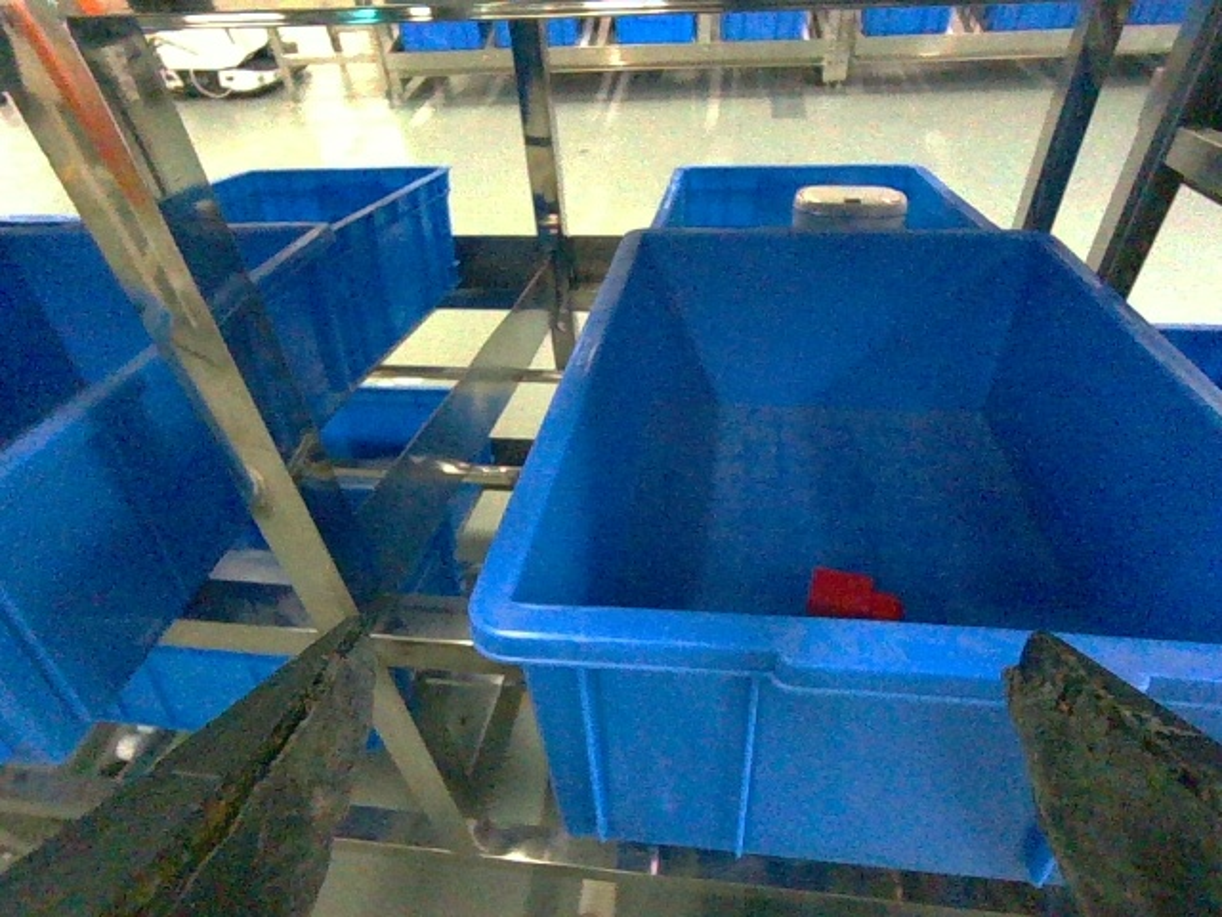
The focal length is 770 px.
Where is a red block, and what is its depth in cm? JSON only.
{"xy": [852, 593], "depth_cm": 46.8}
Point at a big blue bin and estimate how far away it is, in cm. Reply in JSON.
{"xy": [764, 660], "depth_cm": 26.7}
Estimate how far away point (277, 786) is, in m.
0.073
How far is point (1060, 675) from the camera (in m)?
0.091
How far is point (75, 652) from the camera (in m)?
0.441
